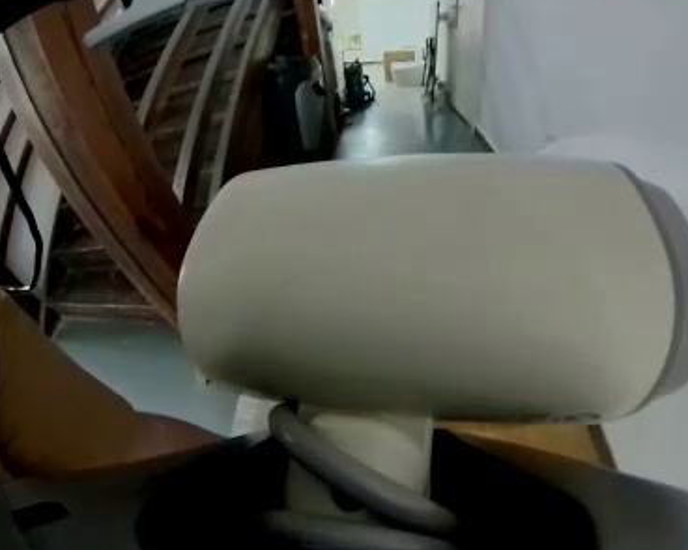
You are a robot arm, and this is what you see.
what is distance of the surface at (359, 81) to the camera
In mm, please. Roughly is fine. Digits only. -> 2613
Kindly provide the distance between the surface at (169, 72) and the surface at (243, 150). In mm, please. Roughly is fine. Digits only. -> 563
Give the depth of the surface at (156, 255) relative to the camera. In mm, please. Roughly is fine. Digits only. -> 521
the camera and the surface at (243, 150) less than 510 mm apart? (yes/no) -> no
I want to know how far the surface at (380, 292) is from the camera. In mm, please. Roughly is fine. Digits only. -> 61
